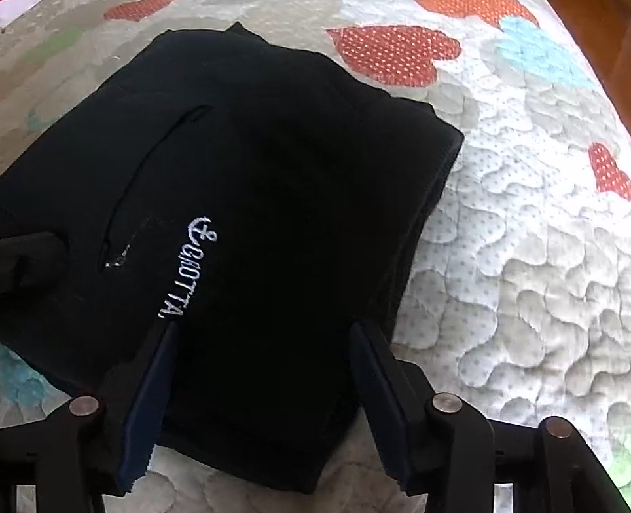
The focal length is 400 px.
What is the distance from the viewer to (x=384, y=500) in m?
0.112

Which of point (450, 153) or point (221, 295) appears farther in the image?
point (450, 153)

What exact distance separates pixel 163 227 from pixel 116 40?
0.945 feet

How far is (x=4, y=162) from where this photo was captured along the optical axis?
21.1 cm

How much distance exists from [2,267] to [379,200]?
0.131m

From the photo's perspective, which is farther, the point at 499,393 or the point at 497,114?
the point at 497,114

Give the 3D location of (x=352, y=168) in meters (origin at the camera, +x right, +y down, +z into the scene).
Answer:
(0.013, -0.031, 0.139)

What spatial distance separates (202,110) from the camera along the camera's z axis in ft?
0.507

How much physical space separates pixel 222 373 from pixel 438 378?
7.4 cm

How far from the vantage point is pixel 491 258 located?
6.22 inches

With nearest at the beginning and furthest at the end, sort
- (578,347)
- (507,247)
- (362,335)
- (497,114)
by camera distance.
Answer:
(362,335), (578,347), (507,247), (497,114)

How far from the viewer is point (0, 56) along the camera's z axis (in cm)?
33.4

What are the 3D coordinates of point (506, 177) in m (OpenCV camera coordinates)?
(0.097, -0.037, 0.183)

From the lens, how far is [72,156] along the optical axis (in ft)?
0.483

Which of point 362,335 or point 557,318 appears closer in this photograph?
point 362,335

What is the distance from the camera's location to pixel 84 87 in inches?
9.99

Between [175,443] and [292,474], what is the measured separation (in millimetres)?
39

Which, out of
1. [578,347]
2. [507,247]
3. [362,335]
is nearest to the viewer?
[362,335]

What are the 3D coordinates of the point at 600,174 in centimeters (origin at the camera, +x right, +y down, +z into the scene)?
(16.7, -4.2, 18.7)

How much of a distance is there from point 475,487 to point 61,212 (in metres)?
0.159

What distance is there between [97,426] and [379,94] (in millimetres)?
153

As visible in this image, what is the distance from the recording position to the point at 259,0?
1.027ft

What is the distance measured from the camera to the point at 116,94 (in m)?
0.173
